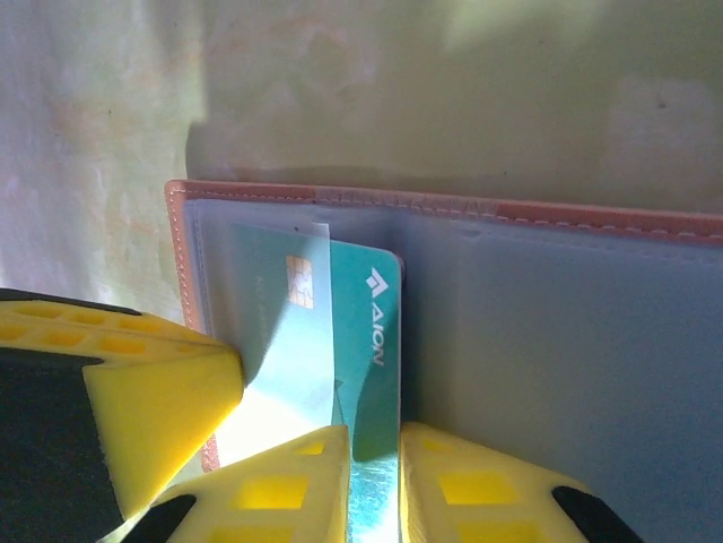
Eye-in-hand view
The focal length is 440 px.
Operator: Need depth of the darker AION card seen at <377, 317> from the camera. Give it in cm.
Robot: approx. 8.5 cm
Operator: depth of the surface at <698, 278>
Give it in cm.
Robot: approx. 6.0 cm
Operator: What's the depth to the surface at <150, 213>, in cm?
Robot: approx. 15.0 cm
